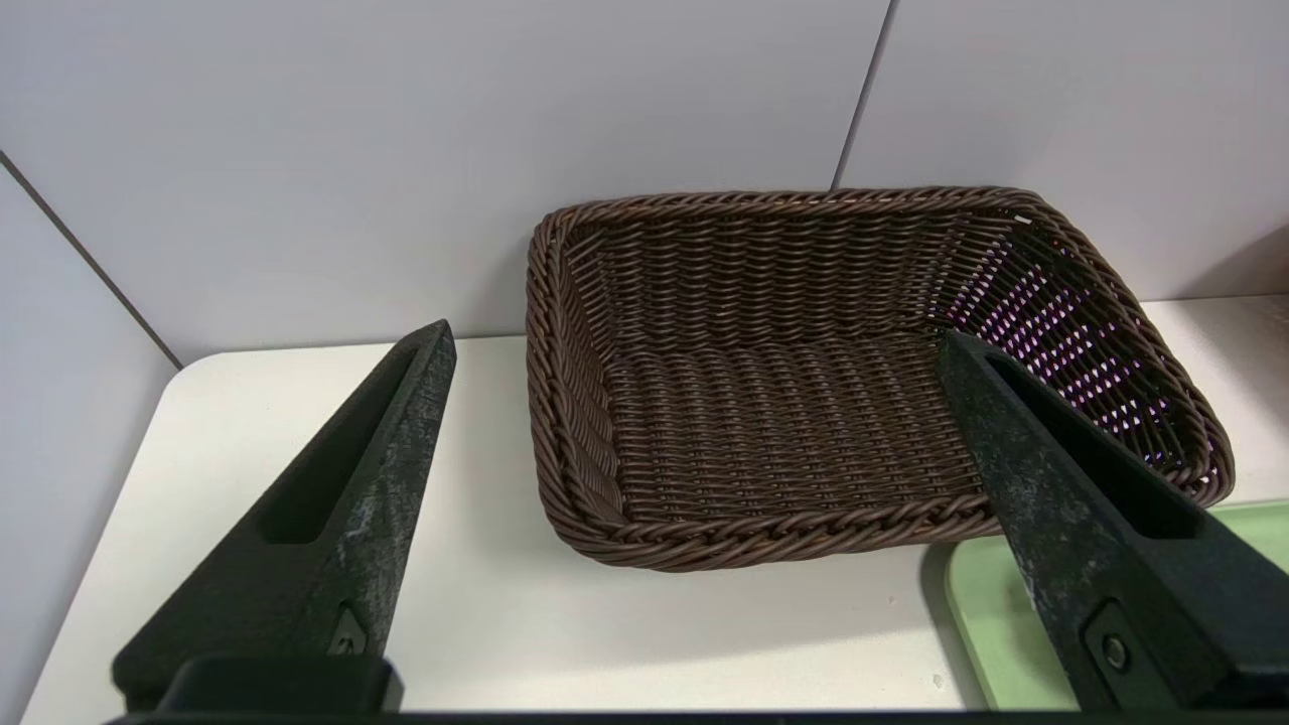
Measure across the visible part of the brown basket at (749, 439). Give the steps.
Physical size ≈ 29.8 cm
Edge pixels: (530, 397), (1160, 336)
Size in pixels = √((1160 − 530)² + (397 − 336)²) = 633 px
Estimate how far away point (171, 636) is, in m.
0.061
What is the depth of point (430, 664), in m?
0.301
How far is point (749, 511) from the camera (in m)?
0.341
